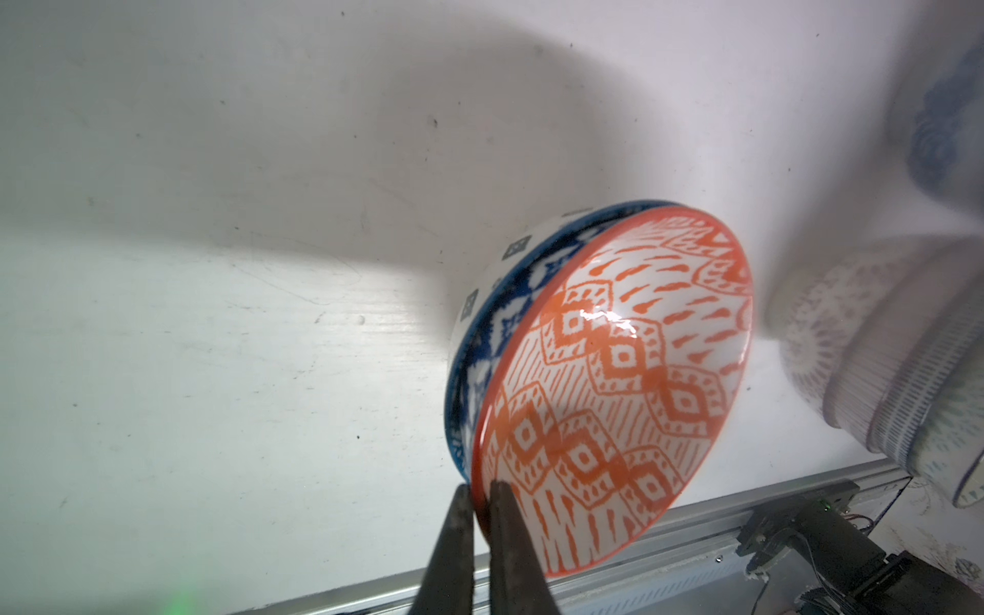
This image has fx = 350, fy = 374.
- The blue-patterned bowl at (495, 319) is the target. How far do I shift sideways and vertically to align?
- Right 0.2 centimeters, then up 4.7 centimeters.
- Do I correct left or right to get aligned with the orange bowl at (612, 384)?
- Right.
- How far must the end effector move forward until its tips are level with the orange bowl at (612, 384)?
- 5.8 centimeters.
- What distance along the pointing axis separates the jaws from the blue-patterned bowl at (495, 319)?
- 1.1 centimeters.
